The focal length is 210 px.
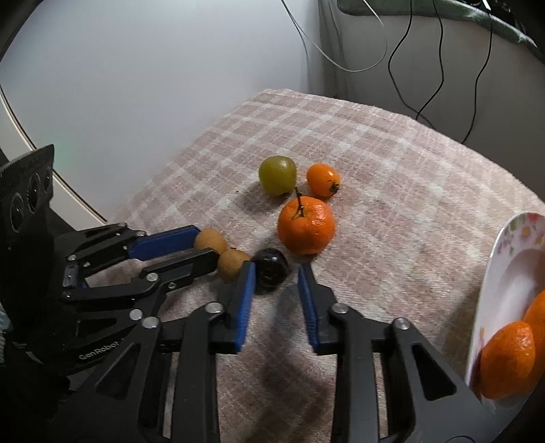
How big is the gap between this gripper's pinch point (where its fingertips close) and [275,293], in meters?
0.014

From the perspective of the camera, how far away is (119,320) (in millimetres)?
71

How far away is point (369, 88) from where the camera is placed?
418mm

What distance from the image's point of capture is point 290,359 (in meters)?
0.100

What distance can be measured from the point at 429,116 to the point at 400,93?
85 mm

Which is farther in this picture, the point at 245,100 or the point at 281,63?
the point at 281,63

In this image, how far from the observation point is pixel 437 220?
12.2 cm

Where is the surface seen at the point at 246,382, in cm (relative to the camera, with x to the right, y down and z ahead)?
(-1.6, 9.9, 9.5)

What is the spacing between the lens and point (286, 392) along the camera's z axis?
0.087 m

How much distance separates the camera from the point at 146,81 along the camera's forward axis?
0.206 meters

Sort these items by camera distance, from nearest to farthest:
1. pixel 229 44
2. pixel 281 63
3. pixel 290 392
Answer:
1. pixel 290 392
2. pixel 229 44
3. pixel 281 63

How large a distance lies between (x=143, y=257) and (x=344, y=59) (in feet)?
1.924

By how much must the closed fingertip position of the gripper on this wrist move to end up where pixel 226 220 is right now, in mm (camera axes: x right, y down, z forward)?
(-41, -32, 44)

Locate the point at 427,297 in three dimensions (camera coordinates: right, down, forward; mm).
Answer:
(96, 51, 97)

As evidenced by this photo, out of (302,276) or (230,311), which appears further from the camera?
(302,276)

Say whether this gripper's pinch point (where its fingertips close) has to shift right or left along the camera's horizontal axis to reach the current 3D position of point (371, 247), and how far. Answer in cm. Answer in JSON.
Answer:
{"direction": "right", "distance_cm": 6.4}

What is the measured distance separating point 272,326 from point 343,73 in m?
0.587

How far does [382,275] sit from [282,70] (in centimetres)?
41.7

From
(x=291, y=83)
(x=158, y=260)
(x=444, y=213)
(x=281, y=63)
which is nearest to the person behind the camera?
(x=444, y=213)

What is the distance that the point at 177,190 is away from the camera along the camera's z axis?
21.8 centimetres

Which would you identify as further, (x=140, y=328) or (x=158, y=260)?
(x=158, y=260)

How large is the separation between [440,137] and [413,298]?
0.181 meters

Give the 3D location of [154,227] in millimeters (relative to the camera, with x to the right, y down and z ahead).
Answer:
(-123, 12, 193)

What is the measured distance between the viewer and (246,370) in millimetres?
100

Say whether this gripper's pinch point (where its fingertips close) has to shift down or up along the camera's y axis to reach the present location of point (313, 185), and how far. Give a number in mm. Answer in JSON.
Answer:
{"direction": "up", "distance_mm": 60}

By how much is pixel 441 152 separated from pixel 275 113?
0.212 metres

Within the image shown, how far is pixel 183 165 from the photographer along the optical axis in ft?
0.810
